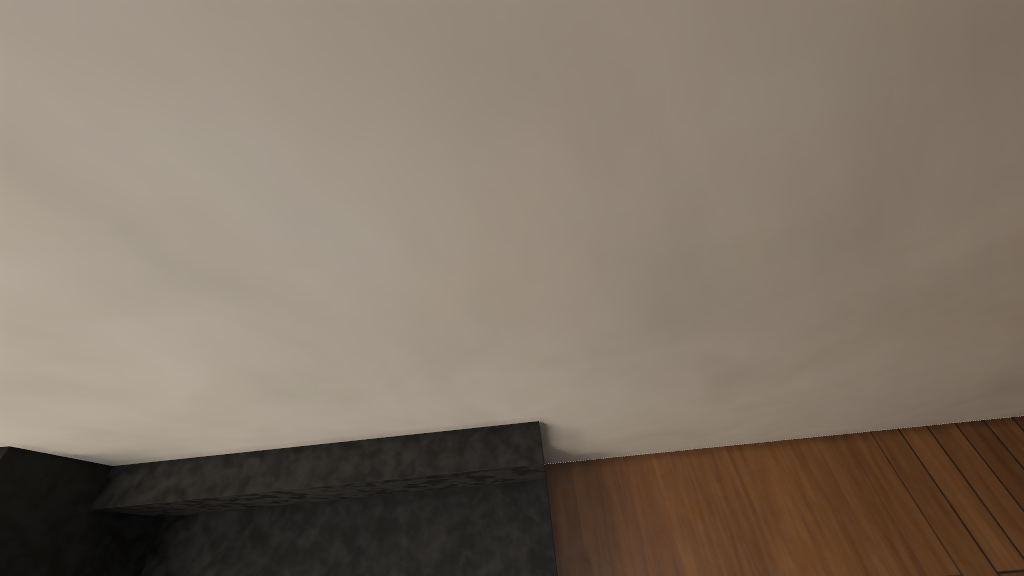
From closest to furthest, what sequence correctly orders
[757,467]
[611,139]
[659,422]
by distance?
1. [611,139]
2. [659,422]
3. [757,467]

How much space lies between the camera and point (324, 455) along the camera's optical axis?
3.608 ft

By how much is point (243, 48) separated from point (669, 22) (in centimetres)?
32.5

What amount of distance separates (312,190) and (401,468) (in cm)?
93.4

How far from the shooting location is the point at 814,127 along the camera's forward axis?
14.22 inches

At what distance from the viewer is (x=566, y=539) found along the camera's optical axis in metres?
1.472

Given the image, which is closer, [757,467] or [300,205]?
[300,205]

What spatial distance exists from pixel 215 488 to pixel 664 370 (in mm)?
1325

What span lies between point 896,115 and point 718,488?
1.623 metres

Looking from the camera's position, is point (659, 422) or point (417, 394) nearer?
point (417, 394)

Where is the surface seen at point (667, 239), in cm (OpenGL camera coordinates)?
(20.7, 6.4, -47.9)

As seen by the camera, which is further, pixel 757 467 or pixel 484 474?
pixel 757 467

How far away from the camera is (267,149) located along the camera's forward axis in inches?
13.27

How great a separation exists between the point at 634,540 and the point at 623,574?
0.407 ft

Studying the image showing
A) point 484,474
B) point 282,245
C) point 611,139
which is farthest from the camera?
point 484,474

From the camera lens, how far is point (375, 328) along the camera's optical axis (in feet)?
1.980

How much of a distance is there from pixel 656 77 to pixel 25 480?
5.548ft

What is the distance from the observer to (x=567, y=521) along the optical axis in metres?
1.507

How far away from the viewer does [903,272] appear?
1.922ft

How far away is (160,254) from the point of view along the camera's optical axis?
43.3 centimetres

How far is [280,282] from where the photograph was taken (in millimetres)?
491

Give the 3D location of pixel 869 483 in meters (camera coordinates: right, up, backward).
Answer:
(1.468, -0.803, -1.481)

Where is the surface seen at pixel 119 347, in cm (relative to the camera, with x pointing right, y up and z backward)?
(-64.4, -9.8, -59.2)
